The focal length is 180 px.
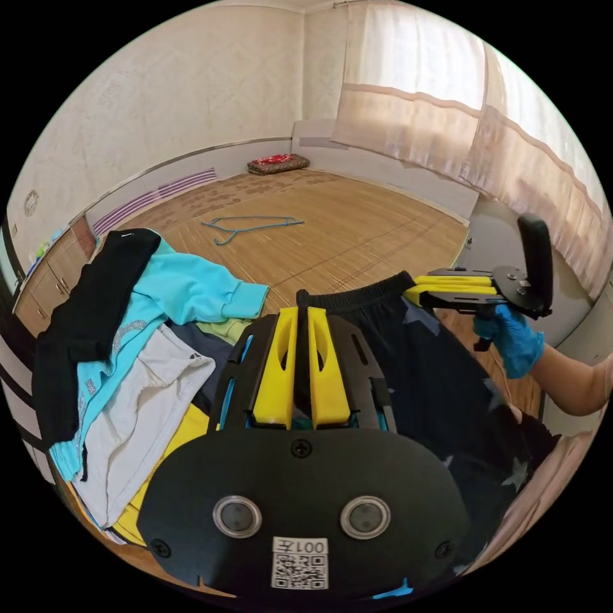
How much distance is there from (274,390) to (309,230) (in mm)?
592

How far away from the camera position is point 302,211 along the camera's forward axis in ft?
2.273

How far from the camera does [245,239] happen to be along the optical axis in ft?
1.748

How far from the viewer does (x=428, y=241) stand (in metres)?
0.580

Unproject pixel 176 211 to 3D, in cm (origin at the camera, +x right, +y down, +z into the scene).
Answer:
(-81.4, -61.1, 82.7)

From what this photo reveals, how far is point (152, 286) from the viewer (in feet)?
0.872

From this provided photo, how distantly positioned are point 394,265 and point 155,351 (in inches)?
22.44

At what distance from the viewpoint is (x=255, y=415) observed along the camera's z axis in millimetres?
61

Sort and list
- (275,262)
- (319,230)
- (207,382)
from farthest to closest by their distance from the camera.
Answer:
(319,230) → (275,262) → (207,382)

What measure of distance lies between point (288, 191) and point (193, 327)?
959mm

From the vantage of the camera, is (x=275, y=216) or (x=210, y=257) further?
(x=275, y=216)

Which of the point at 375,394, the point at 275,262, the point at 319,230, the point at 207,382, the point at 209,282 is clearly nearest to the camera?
the point at 375,394

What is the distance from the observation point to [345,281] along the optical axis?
406 millimetres

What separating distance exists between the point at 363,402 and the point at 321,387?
0.060 feet

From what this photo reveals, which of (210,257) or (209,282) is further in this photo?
(210,257)

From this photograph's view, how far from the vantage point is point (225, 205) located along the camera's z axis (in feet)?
2.599

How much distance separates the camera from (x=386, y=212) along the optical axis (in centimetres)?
72.3

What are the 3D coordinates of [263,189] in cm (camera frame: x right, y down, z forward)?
(-28.6, -76.6, 96.2)

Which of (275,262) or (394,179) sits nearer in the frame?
(275,262)

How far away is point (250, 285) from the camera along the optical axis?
36.2 cm

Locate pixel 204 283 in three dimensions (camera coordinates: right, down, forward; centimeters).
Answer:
(-23.1, -6.2, 35.8)

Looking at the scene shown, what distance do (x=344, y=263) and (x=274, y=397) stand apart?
0.431 meters

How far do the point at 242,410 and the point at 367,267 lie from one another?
0.449m
